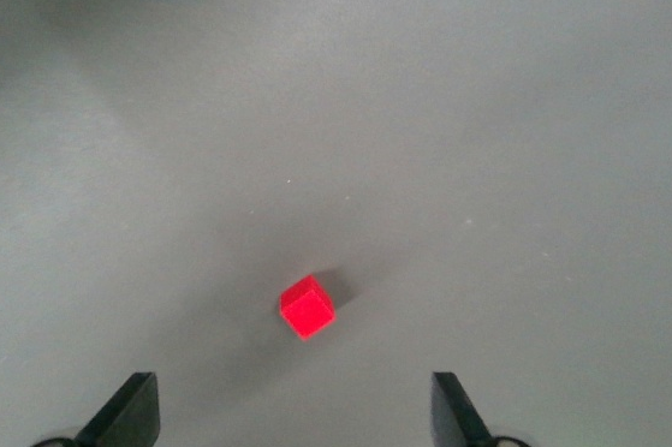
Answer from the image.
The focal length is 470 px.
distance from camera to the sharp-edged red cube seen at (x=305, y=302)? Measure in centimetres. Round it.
approx. 40 centimetres

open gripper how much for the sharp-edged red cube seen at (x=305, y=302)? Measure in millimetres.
approx. 43 millimetres

